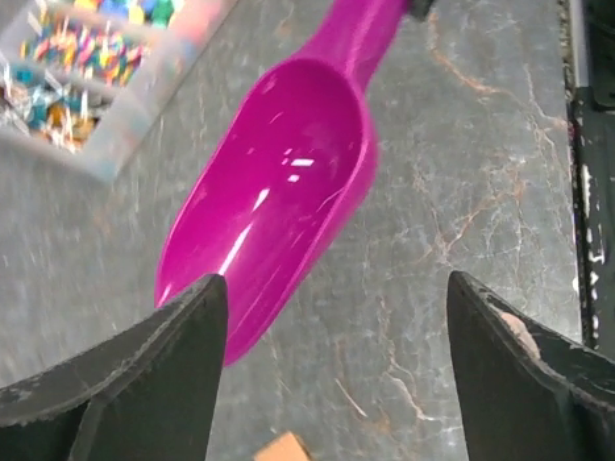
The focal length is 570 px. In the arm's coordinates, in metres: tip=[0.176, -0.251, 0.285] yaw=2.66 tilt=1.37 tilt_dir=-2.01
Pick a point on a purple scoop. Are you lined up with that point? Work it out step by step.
Purple scoop: at (285, 183)
Where the gripper would land if it went straight down: (428, 426)
Offset right in the image ≈ -0.031 m
Offset up in the image ≈ 0.064 m
Image right, in the arm's axes = (cos(yaw), sin(yaw)) = (cos(2.66), sin(2.66)) = (-0.886, 0.463)
Image up, in the arm's axes = (-sin(yaw), cos(yaw)) = (-0.463, -0.886)
Move = offset right × image right + offset up × image up = -0.031 × (-0.886, 0.463) + 0.064 × (-0.463, -0.886) = (-0.002, -0.071) m
New position = tip + move = (0.176, -0.251) + (-0.002, -0.071) = (0.174, -0.322) m
Length of the move = √((-0.002)² + (-0.071)²) = 0.071 m
Lined up (within 0.02 m)? 0.071 ≥ 0.02, so no
